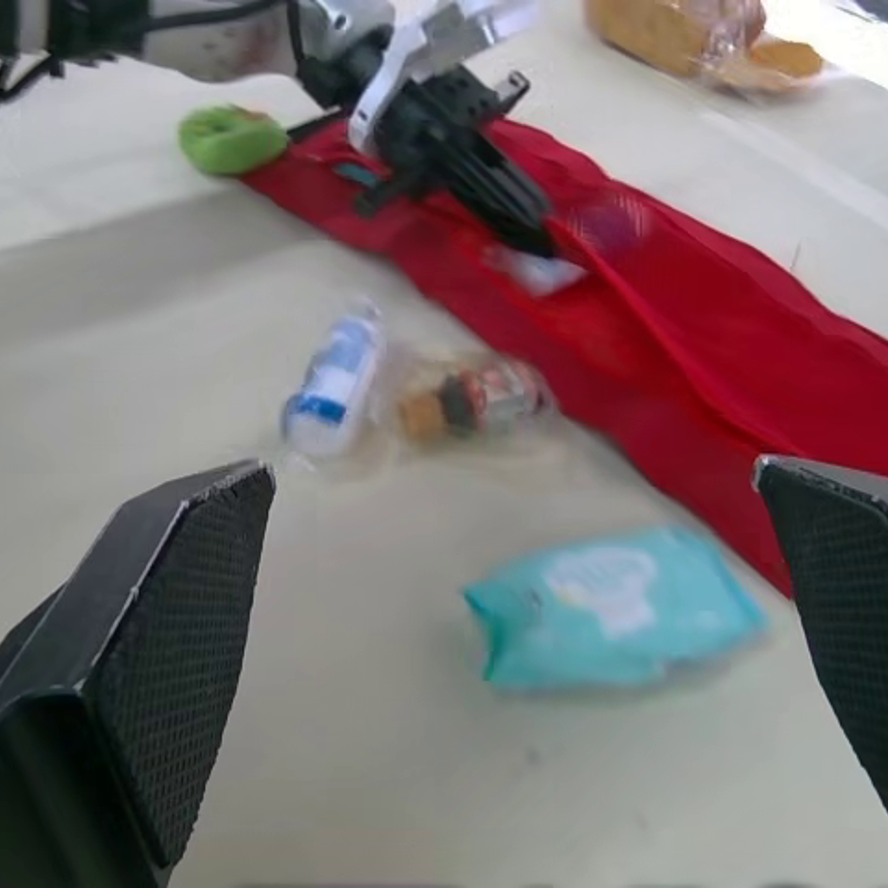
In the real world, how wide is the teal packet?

It measures about 5.0 centimetres.

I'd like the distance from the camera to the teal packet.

25.3 centimetres or so.

